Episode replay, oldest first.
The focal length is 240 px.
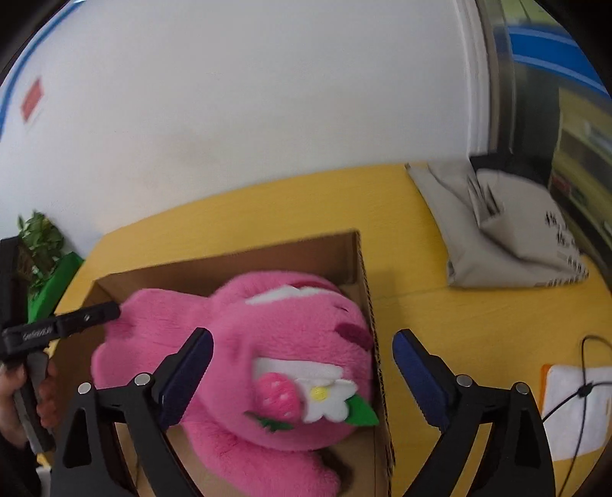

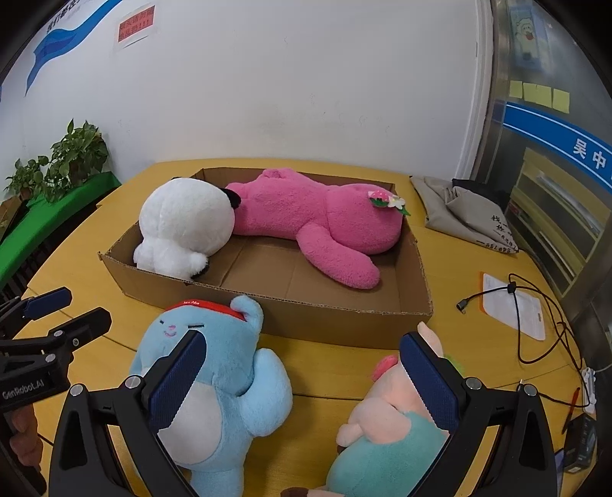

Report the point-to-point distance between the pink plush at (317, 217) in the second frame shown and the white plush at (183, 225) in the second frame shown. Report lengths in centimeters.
Around 19.6 cm, point to point.

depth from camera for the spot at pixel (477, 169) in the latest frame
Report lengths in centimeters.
Roughly 67.7 cm from the viewpoint.

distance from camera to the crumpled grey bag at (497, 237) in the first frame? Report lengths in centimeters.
Estimated at 22.3 cm.

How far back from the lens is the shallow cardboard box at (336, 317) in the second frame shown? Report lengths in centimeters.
Depth: 23.0 cm.

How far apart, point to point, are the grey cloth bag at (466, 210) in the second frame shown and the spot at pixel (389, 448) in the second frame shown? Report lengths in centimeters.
58.0 cm or so.

